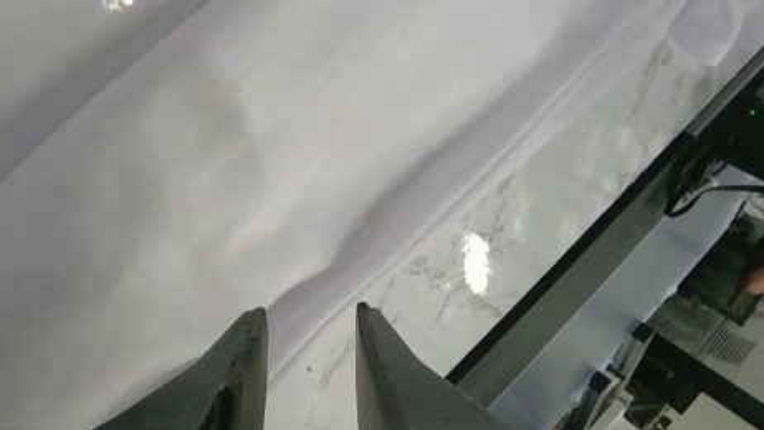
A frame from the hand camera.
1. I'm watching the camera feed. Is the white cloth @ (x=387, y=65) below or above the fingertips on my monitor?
In the picture, the white cloth @ (x=387, y=65) is above the fingertips.
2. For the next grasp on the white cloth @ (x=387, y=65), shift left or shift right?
The answer is right.
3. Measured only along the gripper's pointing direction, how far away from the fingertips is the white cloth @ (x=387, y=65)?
I'd say 9.2 centimetres.
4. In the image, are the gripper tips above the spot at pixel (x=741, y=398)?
Yes.
